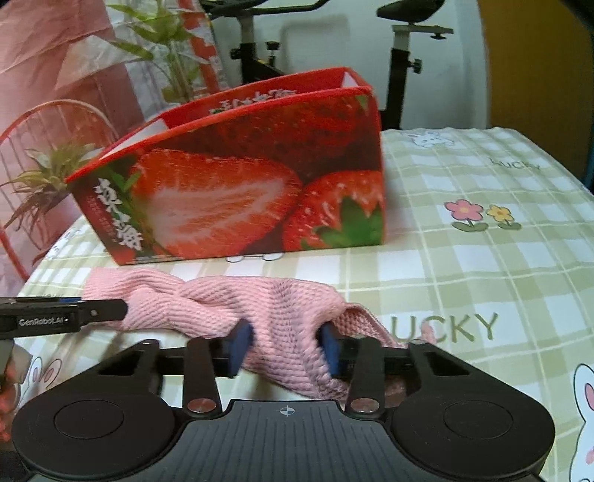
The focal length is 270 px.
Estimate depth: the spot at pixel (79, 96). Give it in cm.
Maybe 46.3 cm.
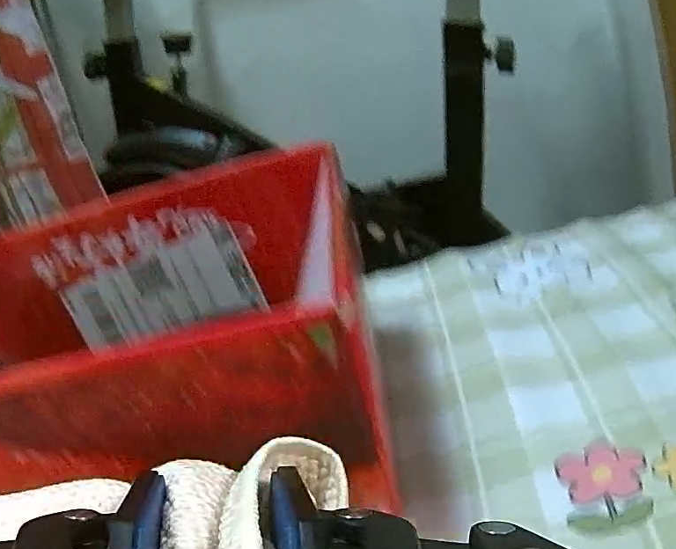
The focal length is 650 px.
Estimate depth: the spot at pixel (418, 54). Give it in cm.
Maybe 119.8 cm.
